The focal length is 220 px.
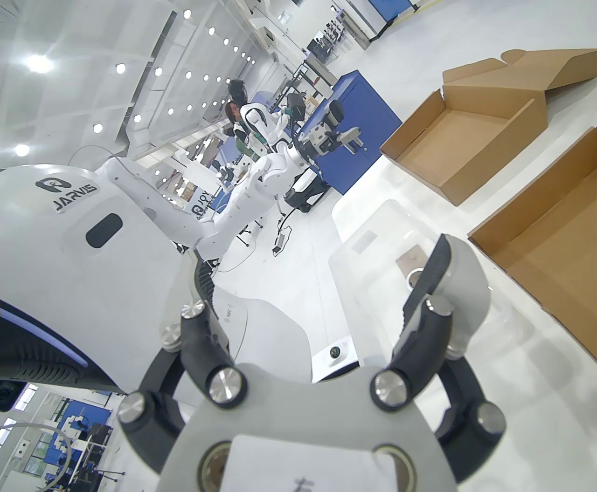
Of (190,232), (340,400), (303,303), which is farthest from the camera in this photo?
(303,303)

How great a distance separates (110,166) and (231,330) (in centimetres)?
42.4

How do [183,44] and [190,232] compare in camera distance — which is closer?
[190,232]

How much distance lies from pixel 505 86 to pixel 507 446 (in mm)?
580

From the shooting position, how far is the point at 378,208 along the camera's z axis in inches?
18.23

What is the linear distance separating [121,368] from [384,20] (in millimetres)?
6757

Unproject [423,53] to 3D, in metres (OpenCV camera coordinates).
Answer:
(1.516, -2.307, 2.731)

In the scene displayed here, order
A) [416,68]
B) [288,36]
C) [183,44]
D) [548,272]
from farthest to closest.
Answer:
[288,36]
[183,44]
[416,68]
[548,272]

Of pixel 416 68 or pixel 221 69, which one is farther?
pixel 221 69

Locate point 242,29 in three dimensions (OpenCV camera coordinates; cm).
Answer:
(-156.3, -514.0, 529.9)

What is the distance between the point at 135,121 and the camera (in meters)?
4.716

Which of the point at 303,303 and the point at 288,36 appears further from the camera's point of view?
the point at 288,36

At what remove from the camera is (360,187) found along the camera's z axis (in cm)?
74.2

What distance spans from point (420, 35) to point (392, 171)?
3982 millimetres

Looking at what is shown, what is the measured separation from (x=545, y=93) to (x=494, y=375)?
1.521 ft

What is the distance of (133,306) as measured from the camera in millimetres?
280

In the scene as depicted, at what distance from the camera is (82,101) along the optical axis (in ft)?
10.975

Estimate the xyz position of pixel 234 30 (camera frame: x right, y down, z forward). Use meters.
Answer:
(-1.734, -5.015, 5.211)

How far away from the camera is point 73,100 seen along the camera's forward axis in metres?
3.201

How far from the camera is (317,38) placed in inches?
189.84

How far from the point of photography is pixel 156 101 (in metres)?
4.838

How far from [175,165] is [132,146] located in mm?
999

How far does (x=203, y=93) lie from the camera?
225.21 inches
